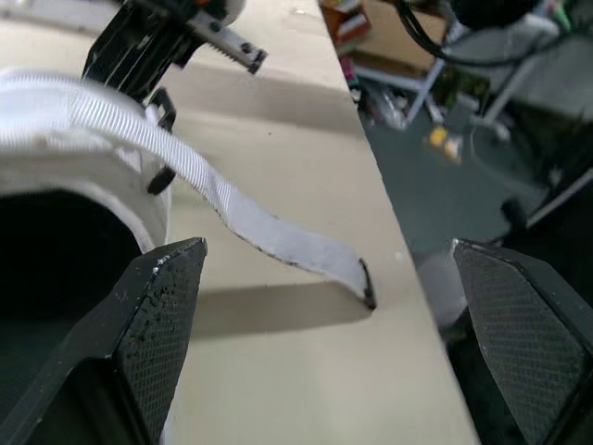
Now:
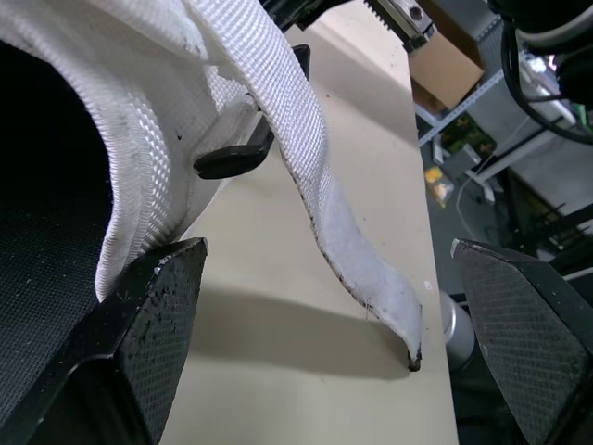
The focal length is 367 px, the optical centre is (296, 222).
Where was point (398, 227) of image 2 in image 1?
[371, 216]
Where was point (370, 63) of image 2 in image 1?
[311, 82]
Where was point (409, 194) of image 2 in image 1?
[375, 183]
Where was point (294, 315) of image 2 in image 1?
[297, 320]
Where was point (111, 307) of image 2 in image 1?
on the gripper
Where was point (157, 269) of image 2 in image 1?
on the gripper
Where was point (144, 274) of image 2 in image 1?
on the gripper
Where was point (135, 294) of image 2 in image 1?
on the gripper
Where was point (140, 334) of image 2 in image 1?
on the gripper
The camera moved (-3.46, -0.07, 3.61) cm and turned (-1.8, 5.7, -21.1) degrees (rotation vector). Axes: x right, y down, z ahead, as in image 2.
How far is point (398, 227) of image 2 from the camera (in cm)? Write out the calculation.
In image 1: (371, 216)
Lens distortion: small
Corrected for the turn = (371, 216) rotated by (1.8, -5.7, 21.1) degrees = (334, 225)
Shift in x = 334 - 398 = -64 px
Pixels from centre = 334 - 296 = 38 px
Depth = (focal length · move right - pixels from centre · move ahead) / shift = (367 · (-3.46) - 38 · 3.61) / (-64) = (-1269.82 - 137.18) / (-64) = -1407 / (-64) = 22.0 cm
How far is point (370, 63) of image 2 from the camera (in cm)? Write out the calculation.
In image 1: (311, 82)
Lens distortion: small
Corrected for the turn = (311, 82) rotated by (1.8, -5.7, 21.1) degrees = (327, 78)
Shift in x = 327 - 370 = -43 px
Pixels from centre = 327 - 296 = 31 px
Depth = (focal length · move right - pixels from centre · move ahead) / shift = (367 · (-3.46) - 31 · 3.61) / (-43) = (-1269.82 - 111.91) / (-43) = -1381.73 / (-43) = 32.1 cm
